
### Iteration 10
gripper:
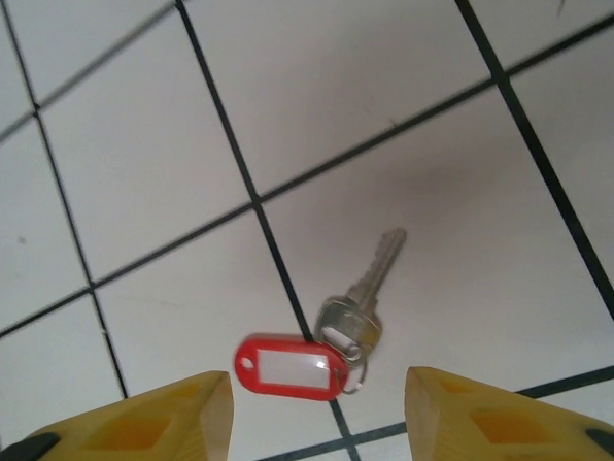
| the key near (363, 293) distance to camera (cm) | 15.0 |
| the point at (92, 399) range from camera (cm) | 19.8 |
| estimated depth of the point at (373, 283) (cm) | 14.9 |
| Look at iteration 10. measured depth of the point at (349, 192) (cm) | 15.4 |
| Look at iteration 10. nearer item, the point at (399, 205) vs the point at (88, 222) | point at (399, 205) |

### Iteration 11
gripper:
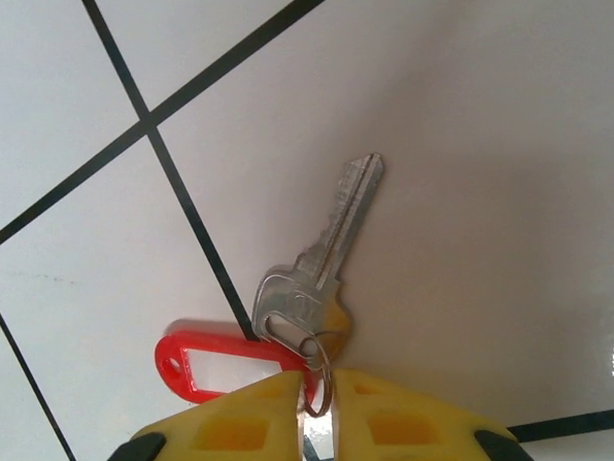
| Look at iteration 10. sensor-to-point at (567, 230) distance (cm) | 12.8 |

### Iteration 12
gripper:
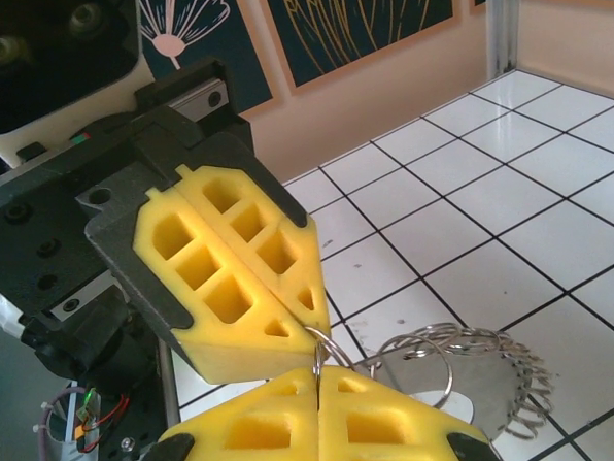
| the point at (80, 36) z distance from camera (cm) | 9.8 |
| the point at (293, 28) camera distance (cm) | 63.7 |
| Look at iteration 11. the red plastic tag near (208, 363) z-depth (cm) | 11.1 |
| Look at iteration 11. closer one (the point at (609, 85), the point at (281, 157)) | point at (609, 85) |

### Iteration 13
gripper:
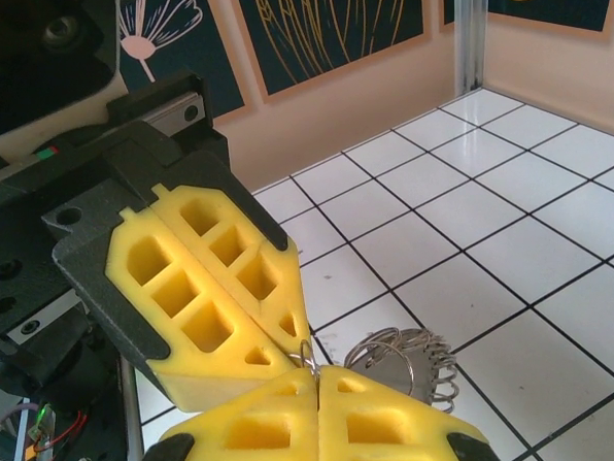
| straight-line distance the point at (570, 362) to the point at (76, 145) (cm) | 40.5 |
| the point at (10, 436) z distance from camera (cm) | 43.4 |
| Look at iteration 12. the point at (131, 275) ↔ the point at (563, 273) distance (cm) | 43.0 |

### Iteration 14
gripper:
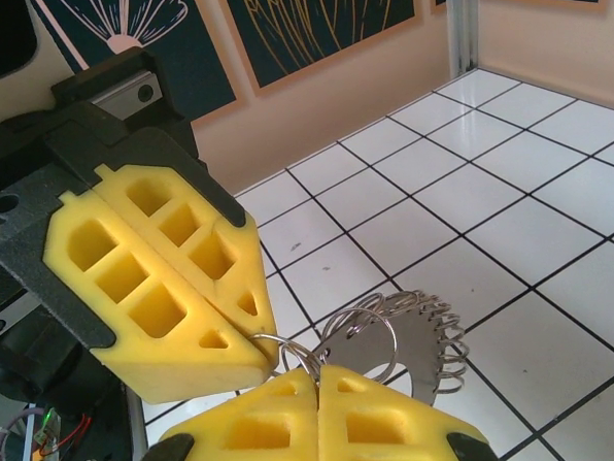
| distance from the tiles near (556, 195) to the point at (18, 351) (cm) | 57.4 |

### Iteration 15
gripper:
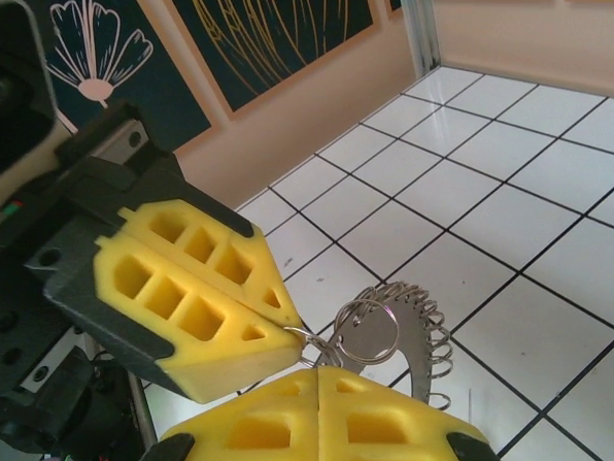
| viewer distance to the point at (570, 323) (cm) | 35.6 |
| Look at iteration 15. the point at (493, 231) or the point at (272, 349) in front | point at (272, 349) |
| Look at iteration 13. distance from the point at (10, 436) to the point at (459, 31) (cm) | 90.2 |
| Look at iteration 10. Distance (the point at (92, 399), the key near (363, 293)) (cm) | 14.9 |
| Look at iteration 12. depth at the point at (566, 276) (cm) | 40.2 |
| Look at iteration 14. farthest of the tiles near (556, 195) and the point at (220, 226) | tiles near (556, 195) |
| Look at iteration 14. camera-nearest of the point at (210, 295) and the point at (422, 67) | point at (210, 295) |
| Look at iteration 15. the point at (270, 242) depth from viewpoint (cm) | 58.9 |
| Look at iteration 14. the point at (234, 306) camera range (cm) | 10.0 |
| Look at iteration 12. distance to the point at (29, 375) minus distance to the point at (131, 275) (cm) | 43.0 |
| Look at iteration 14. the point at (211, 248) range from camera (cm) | 10.9 |
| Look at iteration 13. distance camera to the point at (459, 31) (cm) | 75.2 |
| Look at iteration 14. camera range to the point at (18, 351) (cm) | 34.6 |
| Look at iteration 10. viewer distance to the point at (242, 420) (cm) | 16.8 |
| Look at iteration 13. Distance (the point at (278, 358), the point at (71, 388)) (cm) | 38.8 |
